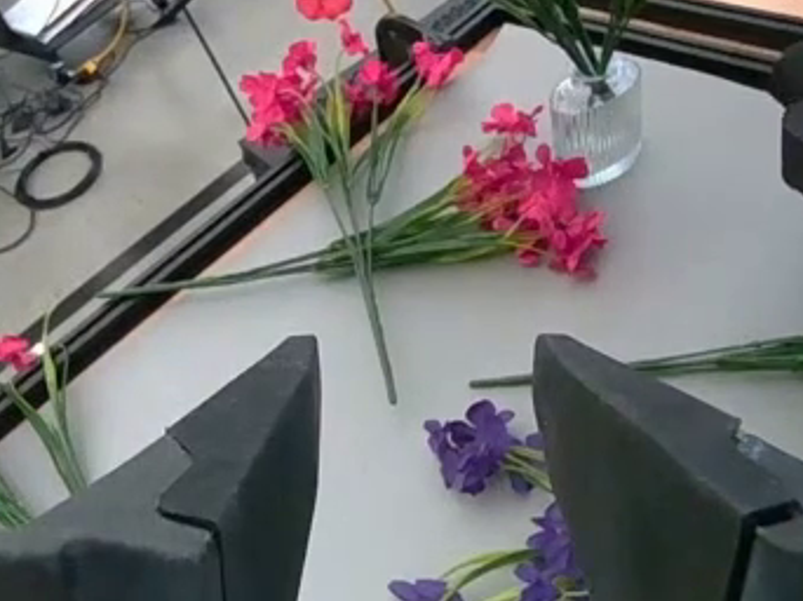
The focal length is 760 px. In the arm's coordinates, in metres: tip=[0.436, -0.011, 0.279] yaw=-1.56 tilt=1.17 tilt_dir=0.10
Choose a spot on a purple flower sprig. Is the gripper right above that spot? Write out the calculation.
Purple flower sprig: at (477, 449)
Where the gripper would land: below the image
Offset right in the image ~ -0.001 m
Offset up in the image ~ 0.144 m
Image right, in the arm's axes = (cos(yaw), sin(yaw)) = (cos(-1.56), sin(-1.56)) = (0.011, -1.000)
Image up, in the arm's axes = (-sin(yaw), cos(yaw)) = (1.000, 0.011)
Move = offset right * image right + offset up * image up = -0.001 * (0.011, -1.000) + 0.144 * (1.000, 0.011) = (0.144, 0.003) m
Target = tip + move = (0.436, -0.011) + (0.144, 0.003) = (0.580, -0.008) m
Length of the move = sqrt(0.144**2 + 0.003**2) = 0.144 m
Lined up (within 0.02 m)? 0.144 >= 0.02, so no
